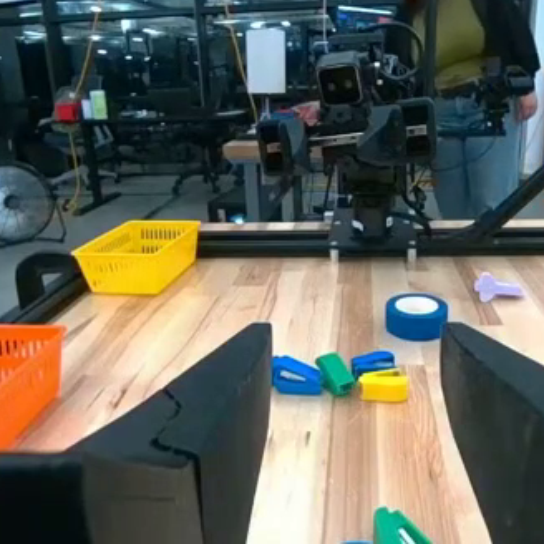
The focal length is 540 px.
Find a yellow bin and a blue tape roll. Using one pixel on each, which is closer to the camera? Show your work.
Yellow bin: at (135, 259), depth: about 64.1 cm
Blue tape roll: at (415, 310), depth: about 53.6 cm
Compare the depths: 53.6 < 64.1
Closer to the camera: blue tape roll
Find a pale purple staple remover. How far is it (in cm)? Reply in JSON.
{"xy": [493, 289], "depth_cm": 62.1}
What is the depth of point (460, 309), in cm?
58.6
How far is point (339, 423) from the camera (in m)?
0.403
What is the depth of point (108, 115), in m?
3.934
